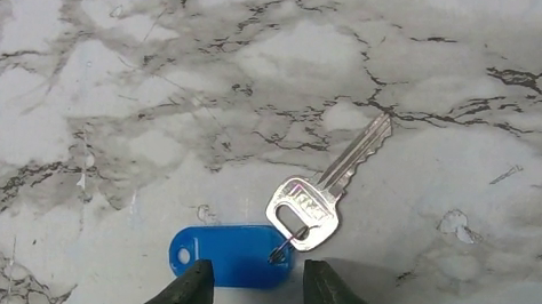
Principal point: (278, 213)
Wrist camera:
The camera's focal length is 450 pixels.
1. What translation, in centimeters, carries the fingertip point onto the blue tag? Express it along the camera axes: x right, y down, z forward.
(-0.8, -0.5, 1.2)
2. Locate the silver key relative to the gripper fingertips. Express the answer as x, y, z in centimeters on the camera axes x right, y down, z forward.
(1.9, -2.4, 0.5)
